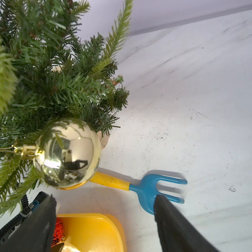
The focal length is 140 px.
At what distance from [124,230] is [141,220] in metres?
0.044

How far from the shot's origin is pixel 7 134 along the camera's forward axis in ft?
0.443

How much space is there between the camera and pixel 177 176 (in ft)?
1.064

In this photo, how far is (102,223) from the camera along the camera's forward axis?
32.3 centimetres

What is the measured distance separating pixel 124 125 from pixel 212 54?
0.274 meters

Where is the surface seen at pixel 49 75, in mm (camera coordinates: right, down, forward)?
(-88, -54, 148)

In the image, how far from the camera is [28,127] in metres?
0.142

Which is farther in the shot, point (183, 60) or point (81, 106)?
point (183, 60)

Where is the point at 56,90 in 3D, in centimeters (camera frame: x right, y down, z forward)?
(-8.3, -4.0, 15.6)

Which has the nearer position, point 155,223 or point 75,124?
point 75,124

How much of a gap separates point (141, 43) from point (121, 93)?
1.104 ft

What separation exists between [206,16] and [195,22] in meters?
0.030

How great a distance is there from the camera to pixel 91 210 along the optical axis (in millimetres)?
337

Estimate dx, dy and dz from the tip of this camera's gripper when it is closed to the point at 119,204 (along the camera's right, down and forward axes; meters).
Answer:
(-0.002, 0.119, 0.234)

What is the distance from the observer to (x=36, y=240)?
0.068 meters

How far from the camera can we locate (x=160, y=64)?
0.418 m

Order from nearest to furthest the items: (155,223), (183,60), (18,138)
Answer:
1. (18,138)
2. (155,223)
3. (183,60)

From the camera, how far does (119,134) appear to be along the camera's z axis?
38.1cm

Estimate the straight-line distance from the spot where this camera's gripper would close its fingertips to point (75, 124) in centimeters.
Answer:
6.3

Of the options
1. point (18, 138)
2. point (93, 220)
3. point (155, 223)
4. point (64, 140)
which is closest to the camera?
point (64, 140)

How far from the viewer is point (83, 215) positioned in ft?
0.982

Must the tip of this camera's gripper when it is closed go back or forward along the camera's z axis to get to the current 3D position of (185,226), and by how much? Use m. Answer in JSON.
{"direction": "back", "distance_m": 0.021}

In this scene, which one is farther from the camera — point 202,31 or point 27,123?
point 202,31

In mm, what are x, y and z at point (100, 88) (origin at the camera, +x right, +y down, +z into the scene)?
(-24, -32, 127)

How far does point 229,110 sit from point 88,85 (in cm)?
33.0

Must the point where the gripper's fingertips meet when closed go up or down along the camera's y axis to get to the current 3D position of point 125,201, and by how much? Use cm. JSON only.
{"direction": "down", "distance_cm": 11.0}

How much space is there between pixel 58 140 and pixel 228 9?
55.9 cm
